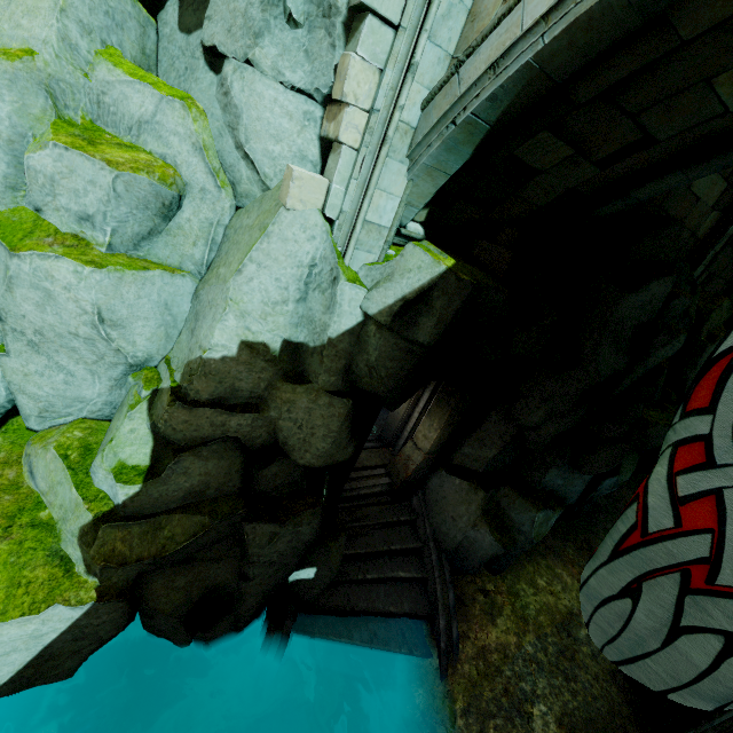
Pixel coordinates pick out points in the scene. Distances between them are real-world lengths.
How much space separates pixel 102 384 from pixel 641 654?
724 cm

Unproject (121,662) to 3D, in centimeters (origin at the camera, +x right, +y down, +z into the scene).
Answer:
(-457, 554, 686)

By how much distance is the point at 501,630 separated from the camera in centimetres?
880

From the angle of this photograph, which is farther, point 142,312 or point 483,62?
point 142,312

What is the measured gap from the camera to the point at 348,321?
5262mm

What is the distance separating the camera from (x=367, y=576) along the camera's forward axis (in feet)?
28.8

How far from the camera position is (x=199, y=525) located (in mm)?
5559

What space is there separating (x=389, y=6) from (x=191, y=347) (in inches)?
187

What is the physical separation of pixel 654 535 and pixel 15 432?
884 centimetres

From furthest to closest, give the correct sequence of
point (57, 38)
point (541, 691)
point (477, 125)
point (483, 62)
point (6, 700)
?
point (541, 691) → point (6, 700) → point (57, 38) → point (477, 125) → point (483, 62)

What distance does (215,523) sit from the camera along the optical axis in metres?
5.61

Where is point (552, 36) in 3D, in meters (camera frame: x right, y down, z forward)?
(1.63, -2.89, 3.20)

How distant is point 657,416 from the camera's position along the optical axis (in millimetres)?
8773

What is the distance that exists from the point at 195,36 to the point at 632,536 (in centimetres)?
789

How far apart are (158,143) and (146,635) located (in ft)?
29.2

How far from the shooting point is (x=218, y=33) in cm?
468

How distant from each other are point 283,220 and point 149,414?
344cm

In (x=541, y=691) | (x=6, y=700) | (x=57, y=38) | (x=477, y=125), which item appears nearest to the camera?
(x=477, y=125)

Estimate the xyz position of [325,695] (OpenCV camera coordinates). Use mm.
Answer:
(-833, 6745, 7508)

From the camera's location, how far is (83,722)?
6086mm

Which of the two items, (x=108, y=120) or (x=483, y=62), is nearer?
(x=483, y=62)

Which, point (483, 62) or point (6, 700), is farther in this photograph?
point (6, 700)

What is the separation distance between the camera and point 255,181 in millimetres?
5262
